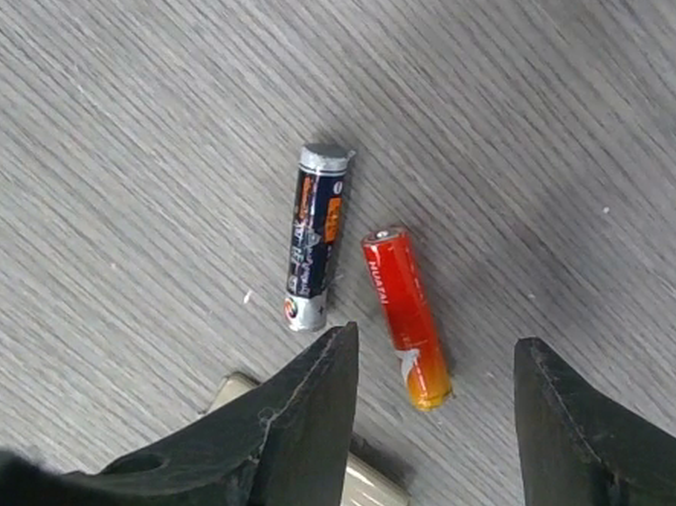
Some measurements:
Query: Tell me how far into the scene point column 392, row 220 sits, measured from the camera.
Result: Around 0.148 metres
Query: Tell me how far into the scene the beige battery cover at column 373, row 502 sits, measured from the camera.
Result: Around 0.166 metres
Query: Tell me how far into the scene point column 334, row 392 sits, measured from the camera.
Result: Around 0.120 metres
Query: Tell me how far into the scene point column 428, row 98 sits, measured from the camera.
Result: Around 0.136 metres
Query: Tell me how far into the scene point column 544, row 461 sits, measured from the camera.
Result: Around 0.095 metres
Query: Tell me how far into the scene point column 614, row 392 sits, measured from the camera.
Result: Around 0.152 metres
